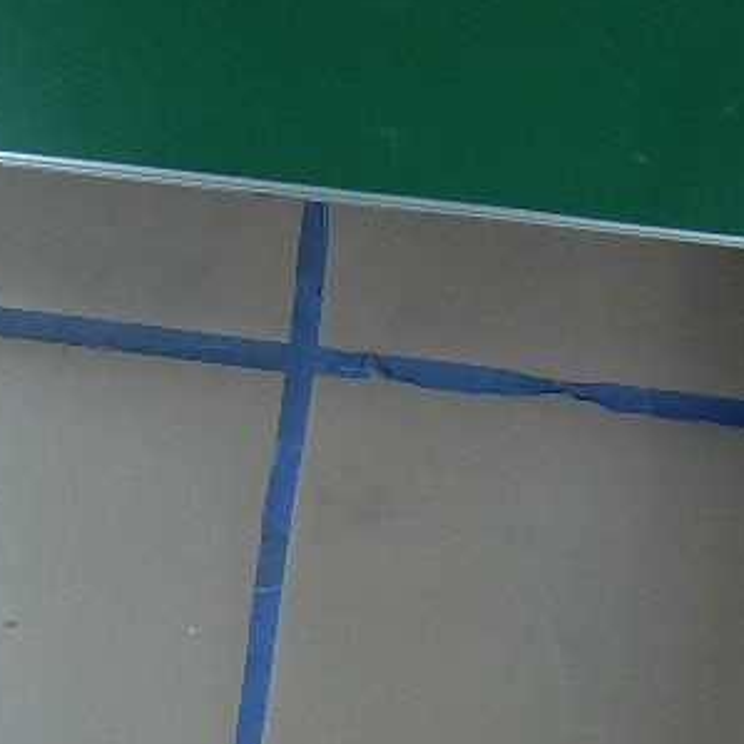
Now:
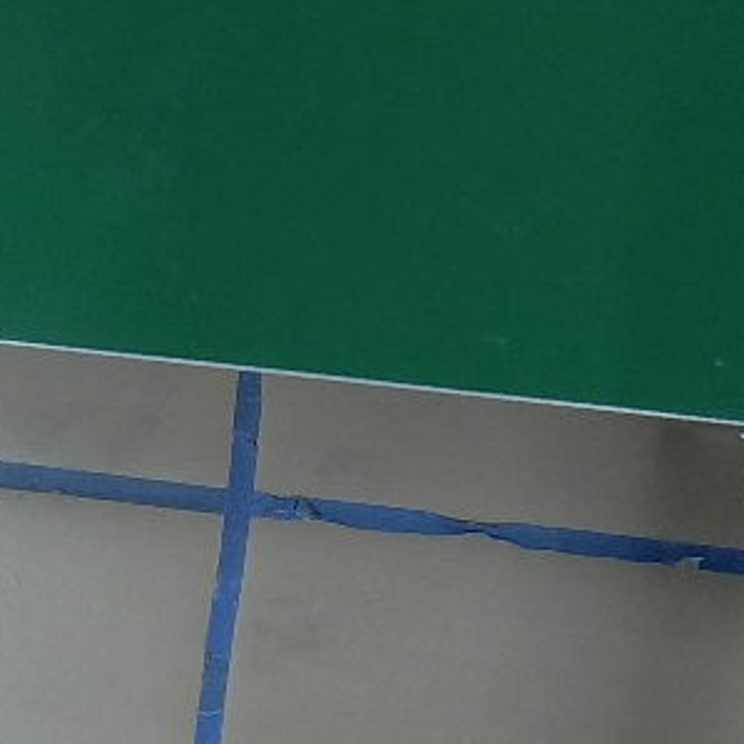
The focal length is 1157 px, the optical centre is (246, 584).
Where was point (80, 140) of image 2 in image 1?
out of view
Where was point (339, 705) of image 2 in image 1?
[407, 581]
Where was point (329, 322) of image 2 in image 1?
[412, 134]
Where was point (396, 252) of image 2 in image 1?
[490, 53]
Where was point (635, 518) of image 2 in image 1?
[737, 378]
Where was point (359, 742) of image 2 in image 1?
[427, 622]
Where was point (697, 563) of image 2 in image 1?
out of view
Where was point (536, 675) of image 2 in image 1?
[621, 550]
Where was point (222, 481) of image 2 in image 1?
[283, 335]
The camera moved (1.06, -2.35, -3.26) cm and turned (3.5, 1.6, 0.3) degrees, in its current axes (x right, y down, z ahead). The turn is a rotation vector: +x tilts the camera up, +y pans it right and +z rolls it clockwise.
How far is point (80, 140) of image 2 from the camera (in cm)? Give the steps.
In image 1: out of view, so can't triangulate
Estimated depth ≈ 35.5 cm
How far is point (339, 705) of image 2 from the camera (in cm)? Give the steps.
In image 1: (407, 581)
Lens distortion: small
Corrected for the turn = (407, 581) rotated by (-3.5, -1.6, -0.3) degrees = (375, 651)
Parallax in y = 651 - 705 = -54 px
Pixels from centre = 651 - 584 = 67 px
Depth = (focal length × move down - pixels from centre × move ahead) / parallax = (1157 × (-2.35) - 67 × (-3.26)) / (-54) = (-2718.95 - (-218.42)) / (-54) = -2500.53 / (-54) = 46.3 cm
